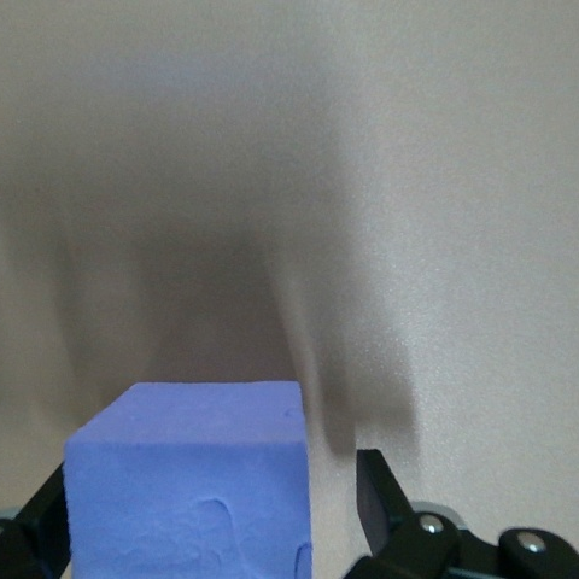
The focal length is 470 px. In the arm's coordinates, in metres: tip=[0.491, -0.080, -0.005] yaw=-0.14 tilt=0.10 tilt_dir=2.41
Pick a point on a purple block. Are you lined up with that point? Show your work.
Purple block: pixel (186, 477)
Where the gripper would land: (226, 461)
Error right in the picture: about -0.002 m
Error up in the picture: about 0.020 m (measured in the arm's xy plane; from this camera angle, the point appears below the landing spot)
Picture right, in the arm's axes = (cos(yaw), sin(yaw)) = (cos(-0.14), sin(-0.14)) = (0.990, -0.140)
Picture up, in the arm's axes = (-sin(yaw), cos(yaw)) = (0.140, 0.990)
Move = error right * picture right + error up * picture up = -0.002 * (0.990, -0.140) + 0.020 * (0.140, 0.990) = (0.001, 0.020) m
New position = tip + move = (0.491, -0.080) + (0.001, 0.020) = (0.492, -0.060) m
Length of the move = sqrt(0.001^2 + 0.020^2) = 0.02002 m
Lined up (within 0.02 m)? 0.02002 >= 0.02, so no
